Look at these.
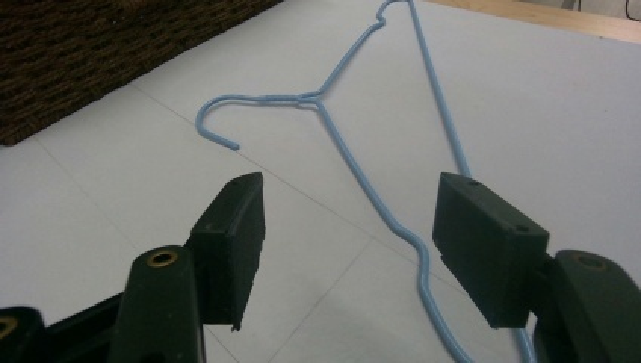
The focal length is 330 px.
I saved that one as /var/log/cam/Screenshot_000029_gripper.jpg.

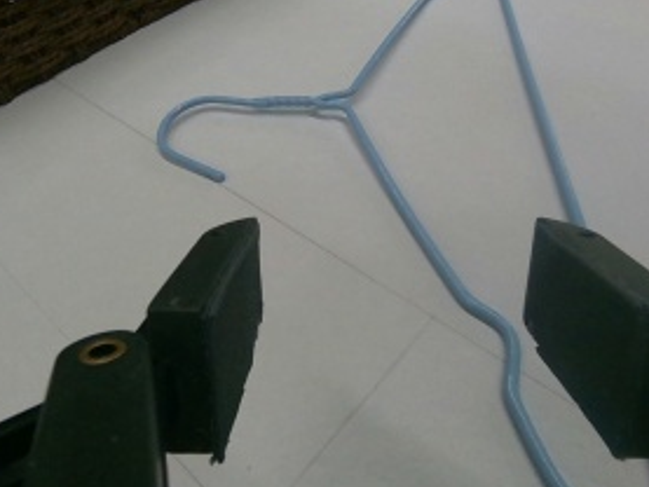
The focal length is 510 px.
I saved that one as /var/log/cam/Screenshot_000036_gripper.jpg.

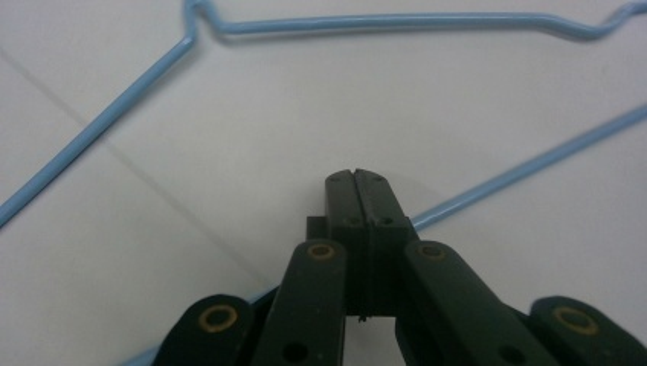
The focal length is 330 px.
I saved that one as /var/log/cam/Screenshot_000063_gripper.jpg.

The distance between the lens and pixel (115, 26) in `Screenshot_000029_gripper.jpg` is 29.2 cm.
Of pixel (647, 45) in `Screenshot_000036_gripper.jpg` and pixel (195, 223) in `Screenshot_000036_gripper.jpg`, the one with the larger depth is pixel (647, 45) in `Screenshot_000036_gripper.jpg`.
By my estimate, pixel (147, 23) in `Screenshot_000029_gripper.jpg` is 31.1 cm from the camera.
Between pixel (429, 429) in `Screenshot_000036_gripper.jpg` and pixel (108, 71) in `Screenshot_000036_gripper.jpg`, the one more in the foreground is pixel (429, 429) in `Screenshot_000036_gripper.jpg`.
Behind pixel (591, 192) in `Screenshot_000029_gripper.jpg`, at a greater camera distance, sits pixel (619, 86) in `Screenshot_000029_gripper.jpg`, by 6.0 cm.
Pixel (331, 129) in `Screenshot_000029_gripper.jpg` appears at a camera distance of 24.6 cm.
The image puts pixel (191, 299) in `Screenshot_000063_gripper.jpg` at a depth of 10.5 cm.
